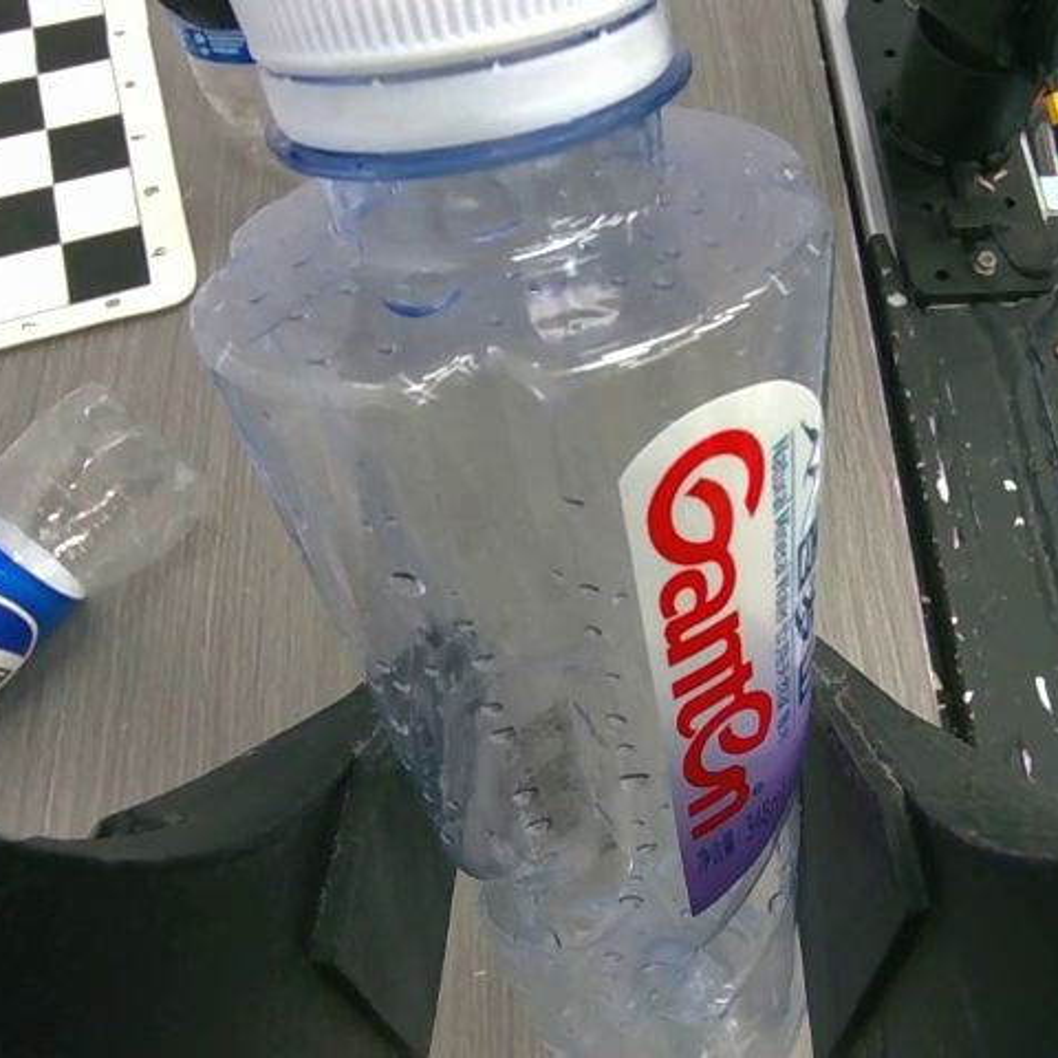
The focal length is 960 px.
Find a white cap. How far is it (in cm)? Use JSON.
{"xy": [393, 76], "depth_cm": 6.2}
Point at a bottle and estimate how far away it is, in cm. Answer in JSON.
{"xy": [76, 512], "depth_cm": 33.0}
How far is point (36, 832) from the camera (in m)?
0.353
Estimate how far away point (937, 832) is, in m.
0.070
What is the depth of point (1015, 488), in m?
0.401
